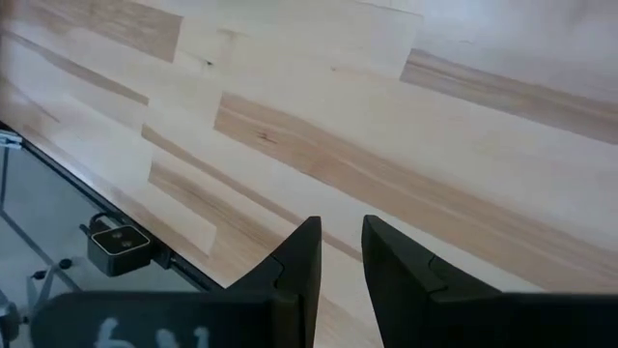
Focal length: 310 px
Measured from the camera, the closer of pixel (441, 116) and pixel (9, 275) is pixel (441, 116).
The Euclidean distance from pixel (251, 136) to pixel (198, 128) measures 6.7 centimeters.
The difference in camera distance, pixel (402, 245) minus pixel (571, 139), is -9.8 centimeters.
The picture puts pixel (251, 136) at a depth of 28.5 centimeters.
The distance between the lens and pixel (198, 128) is 31.5 centimeters.
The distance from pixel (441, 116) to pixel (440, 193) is 5.2 centimeters.
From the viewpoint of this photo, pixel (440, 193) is 21.5 centimeters away.
